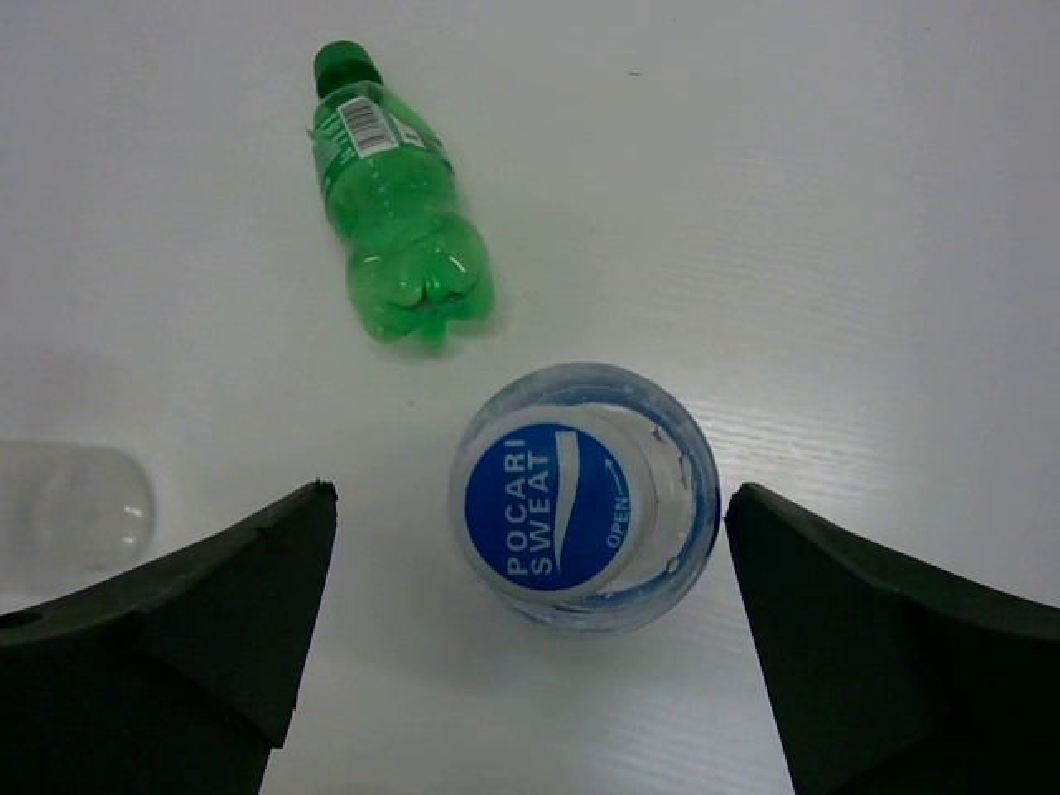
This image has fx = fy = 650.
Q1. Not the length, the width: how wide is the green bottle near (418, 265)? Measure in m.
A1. around 0.056 m

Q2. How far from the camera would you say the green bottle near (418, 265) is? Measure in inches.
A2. around 10.1 in

